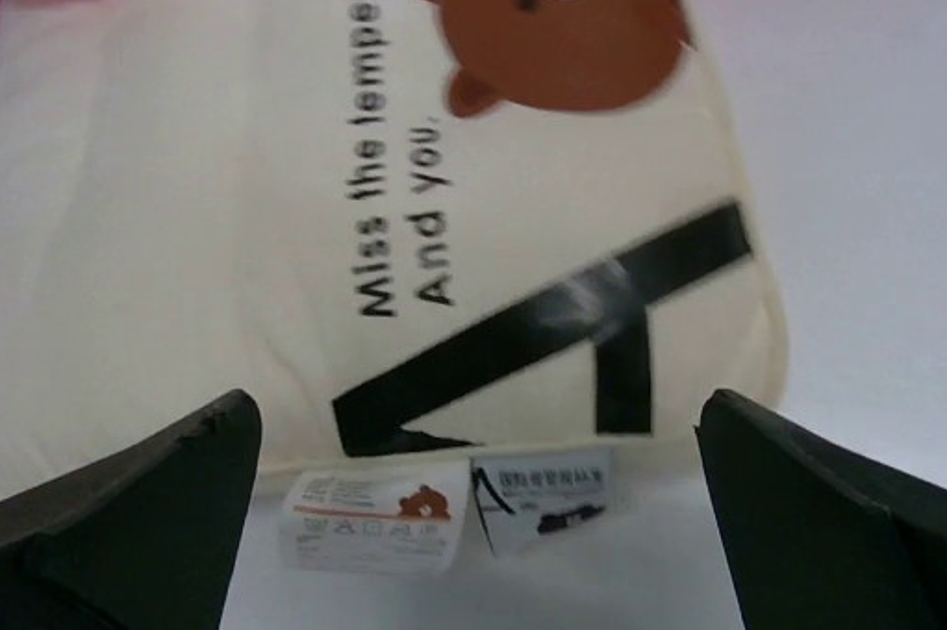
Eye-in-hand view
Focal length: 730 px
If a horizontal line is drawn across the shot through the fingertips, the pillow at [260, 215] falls above it.
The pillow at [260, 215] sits 10.2 cm from the gripper's fingertips.
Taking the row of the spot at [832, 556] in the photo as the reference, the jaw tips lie above it.
